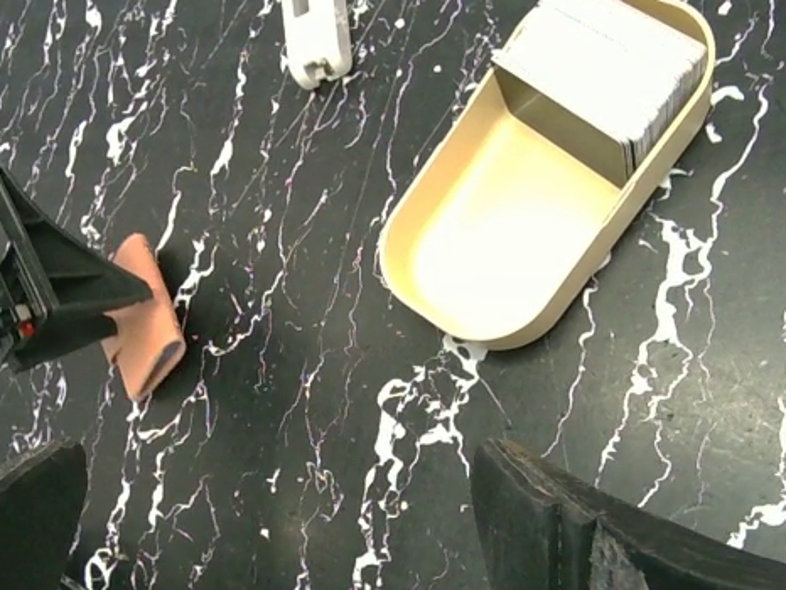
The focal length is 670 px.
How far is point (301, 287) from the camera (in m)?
0.445
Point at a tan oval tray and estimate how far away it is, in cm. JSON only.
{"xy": [505, 225], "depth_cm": 37.4}
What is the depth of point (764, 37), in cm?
32.6
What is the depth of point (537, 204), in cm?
36.6
